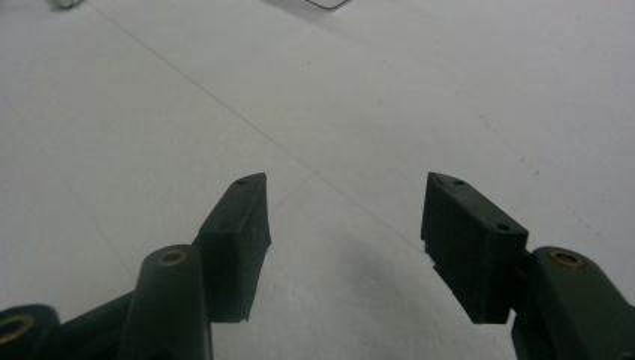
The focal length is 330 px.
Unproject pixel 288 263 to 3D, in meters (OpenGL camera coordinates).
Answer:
(-0.012, -0.036, -0.142)

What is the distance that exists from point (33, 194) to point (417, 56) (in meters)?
0.236

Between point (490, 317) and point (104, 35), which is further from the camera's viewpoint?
point (104, 35)

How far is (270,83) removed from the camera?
0.207 meters

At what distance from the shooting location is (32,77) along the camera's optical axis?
0.746ft

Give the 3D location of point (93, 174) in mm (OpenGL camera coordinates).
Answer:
(-121, 3, -176)

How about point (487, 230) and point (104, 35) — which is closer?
point (487, 230)

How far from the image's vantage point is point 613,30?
216mm

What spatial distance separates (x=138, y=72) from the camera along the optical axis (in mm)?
221

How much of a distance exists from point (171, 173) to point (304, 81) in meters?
0.096

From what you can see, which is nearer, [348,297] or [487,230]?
[487,230]

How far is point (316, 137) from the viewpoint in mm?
179

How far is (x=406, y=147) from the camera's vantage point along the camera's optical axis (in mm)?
172

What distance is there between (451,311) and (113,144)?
19.4cm

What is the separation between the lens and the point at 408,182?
0.161 meters

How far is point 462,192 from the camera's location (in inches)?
3.39

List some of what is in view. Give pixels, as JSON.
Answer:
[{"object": "box", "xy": [330, 3]}]

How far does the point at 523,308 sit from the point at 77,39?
324mm
